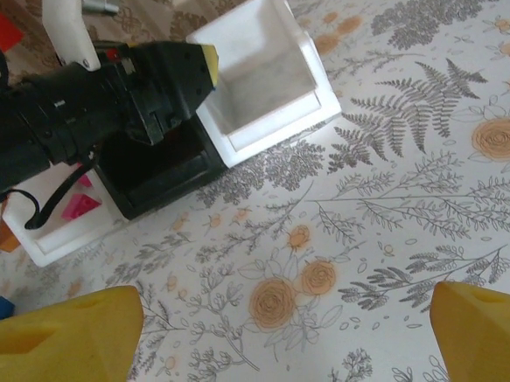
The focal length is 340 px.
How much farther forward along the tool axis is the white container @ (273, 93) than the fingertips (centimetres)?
33.3 cm.
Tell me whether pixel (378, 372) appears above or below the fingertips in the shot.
Below.
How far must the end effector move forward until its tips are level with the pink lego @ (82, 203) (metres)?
0.277 m.
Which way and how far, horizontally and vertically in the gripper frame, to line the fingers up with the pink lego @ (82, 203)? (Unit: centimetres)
23.4 cm to the left, then 13.0 cm down.
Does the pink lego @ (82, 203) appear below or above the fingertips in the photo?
Above.
